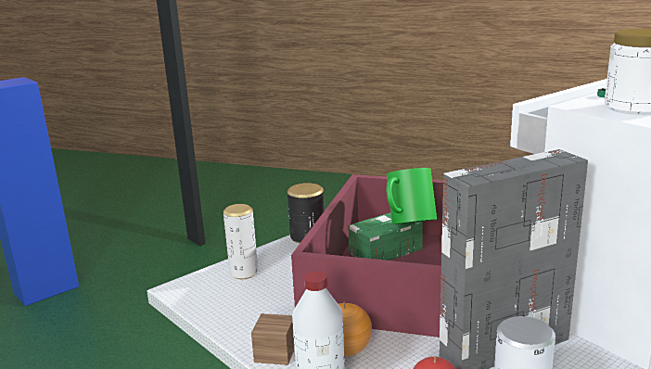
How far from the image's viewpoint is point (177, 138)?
286.0 cm

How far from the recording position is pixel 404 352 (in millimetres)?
1009

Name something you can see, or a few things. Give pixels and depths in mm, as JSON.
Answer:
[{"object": "box", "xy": [384, 238], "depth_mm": 1261}, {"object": "cube", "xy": [273, 339], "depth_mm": 983}, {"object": "bottle", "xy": [319, 344], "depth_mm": 868}, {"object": "can", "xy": [523, 364], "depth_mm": 836}]

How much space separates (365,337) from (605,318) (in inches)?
14.11

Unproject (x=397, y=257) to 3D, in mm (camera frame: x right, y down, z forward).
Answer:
(140, 142, 1293)

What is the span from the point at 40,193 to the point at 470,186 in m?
2.06

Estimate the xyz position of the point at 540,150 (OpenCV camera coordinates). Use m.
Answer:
(0.333, -0.053, 1.024)

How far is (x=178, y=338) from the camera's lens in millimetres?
2306

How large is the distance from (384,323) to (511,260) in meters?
0.25

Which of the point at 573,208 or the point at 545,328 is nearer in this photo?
the point at 545,328

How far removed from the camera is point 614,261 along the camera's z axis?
94.2cm

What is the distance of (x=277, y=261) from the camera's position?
4.292 ft

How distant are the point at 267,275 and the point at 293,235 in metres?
0.14

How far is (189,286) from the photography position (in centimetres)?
123.1

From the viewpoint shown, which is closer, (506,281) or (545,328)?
(545,328)

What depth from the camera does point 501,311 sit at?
934mm

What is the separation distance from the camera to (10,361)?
2233 millimetres
